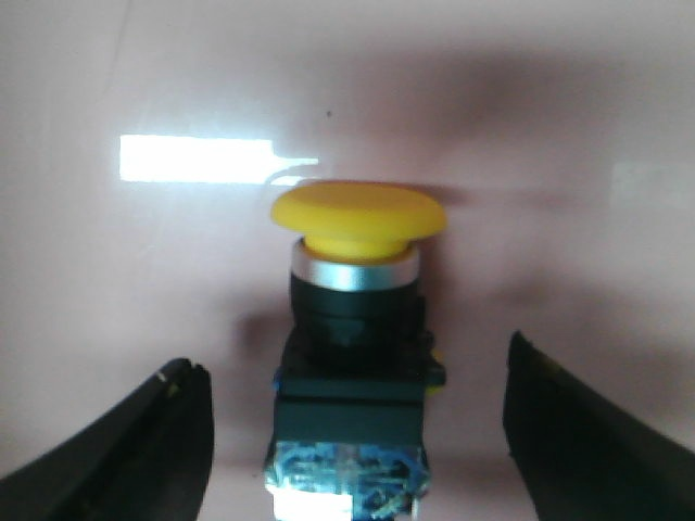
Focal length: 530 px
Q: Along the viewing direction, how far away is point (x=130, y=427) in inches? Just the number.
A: 3.3
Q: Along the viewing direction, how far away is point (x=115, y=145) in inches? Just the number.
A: 5.5
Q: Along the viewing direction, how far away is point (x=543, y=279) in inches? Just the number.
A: 5.8
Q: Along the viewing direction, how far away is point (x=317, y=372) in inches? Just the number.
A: 4.6
